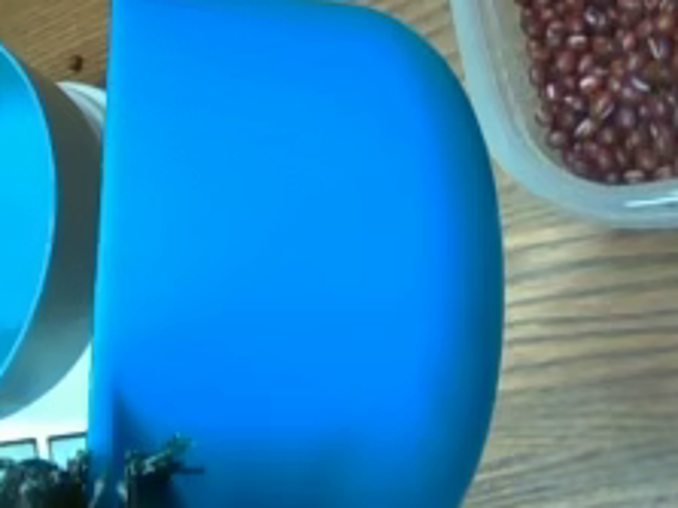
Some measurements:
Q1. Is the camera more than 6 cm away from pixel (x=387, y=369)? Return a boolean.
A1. true

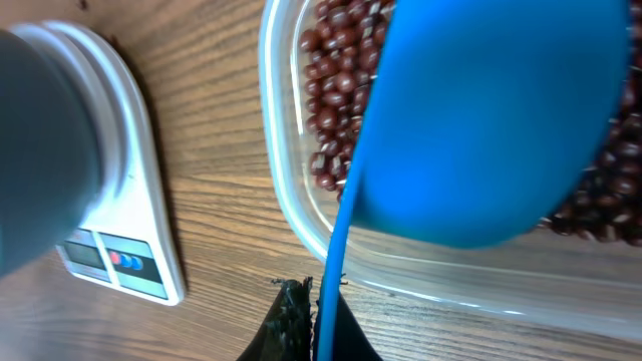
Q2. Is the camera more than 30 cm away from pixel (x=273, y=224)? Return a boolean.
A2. false

